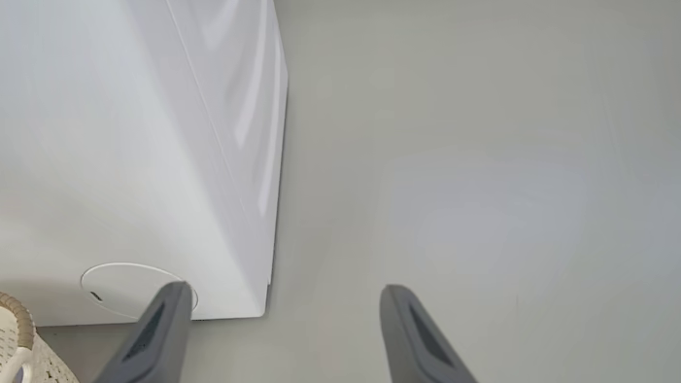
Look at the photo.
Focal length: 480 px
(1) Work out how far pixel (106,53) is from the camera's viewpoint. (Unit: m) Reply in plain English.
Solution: The camera sees pixel (106,53) at a depth of 0.238 m.
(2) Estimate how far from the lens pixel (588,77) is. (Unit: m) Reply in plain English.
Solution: From where the picture was taken, pixel (588,77) is about 0.669 m away.
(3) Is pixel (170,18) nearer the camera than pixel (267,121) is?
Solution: yes
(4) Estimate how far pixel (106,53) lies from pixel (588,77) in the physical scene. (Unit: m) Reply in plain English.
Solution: As the crow flies, pixel (588,77) to pixel (106,53) is 0.621 m.
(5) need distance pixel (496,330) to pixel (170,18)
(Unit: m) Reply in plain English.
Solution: Going straight from pixel (496,330) to pixel (170,18) covers 0.375 m.
